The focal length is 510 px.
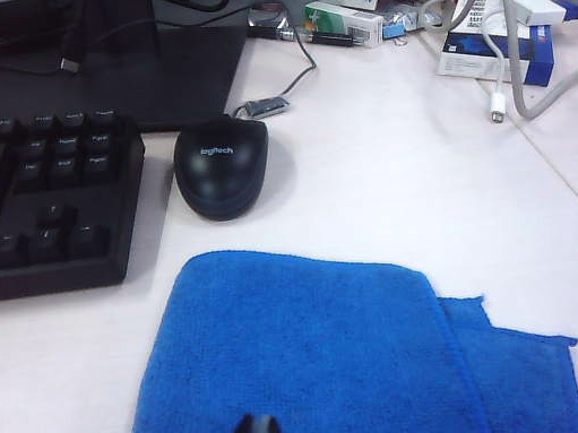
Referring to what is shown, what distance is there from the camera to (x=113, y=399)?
230 millimetres

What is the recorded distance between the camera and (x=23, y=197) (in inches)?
12.00

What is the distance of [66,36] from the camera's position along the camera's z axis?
0.476 meters

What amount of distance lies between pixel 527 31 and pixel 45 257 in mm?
466

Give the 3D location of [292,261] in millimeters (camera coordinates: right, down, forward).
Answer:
(2, 23, 257)

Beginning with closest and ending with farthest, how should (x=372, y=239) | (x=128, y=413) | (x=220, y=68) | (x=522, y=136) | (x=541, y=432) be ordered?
(x=541, y=432)
(x=128, y=413)
(x=372, y=239)
(x=522, y=136)
(x=220, y=68)

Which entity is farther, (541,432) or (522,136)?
(522,136)

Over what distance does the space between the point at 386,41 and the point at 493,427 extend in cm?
44.6

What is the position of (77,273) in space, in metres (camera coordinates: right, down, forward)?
(-0.109, 0.029, 0.270)

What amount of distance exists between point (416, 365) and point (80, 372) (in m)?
0.153

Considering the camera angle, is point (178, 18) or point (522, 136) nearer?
point (522, 136)

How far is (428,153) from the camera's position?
14.70 inches

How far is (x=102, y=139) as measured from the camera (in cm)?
32.8

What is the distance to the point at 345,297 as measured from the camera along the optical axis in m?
0.246

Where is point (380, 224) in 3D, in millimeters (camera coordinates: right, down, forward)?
(56, 5, 313)

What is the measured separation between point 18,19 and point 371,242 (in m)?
0.433

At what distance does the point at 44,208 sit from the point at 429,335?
0.213m

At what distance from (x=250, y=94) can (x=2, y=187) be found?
225 mm

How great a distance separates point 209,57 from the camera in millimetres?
509

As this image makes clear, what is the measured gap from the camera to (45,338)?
0.849 ft

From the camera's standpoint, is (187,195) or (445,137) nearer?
(187,195)

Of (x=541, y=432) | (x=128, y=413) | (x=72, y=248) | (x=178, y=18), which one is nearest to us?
(x=541, y=432)

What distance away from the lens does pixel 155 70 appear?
485 millimetres
